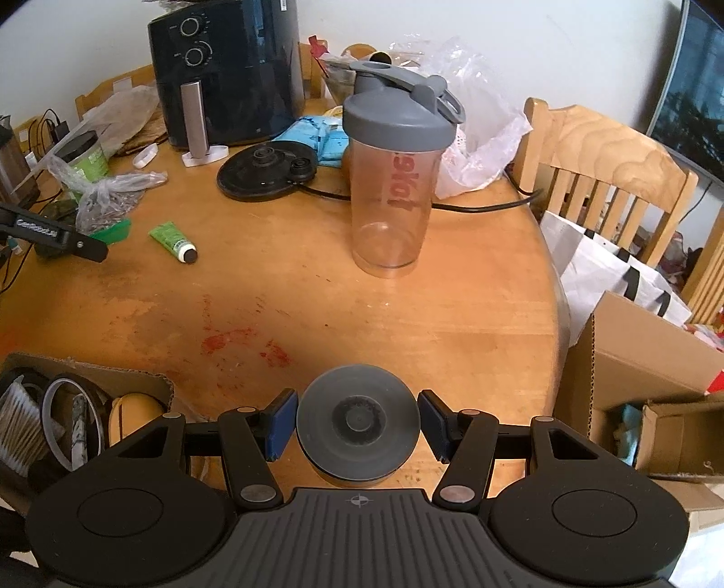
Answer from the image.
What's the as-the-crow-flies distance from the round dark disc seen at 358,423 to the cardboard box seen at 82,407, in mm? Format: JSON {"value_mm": 277}
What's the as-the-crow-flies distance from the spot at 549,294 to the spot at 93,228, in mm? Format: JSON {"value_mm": 631}
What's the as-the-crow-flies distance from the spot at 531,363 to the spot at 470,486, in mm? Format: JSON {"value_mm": 274}
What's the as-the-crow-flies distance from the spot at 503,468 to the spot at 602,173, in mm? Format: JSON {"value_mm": 535}
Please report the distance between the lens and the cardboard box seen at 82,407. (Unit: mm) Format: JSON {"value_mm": 228}
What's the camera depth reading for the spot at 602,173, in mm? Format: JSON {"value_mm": 448}
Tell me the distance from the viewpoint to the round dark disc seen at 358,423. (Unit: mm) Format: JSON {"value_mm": 129}
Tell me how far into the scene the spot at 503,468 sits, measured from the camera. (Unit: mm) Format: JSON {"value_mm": 229}
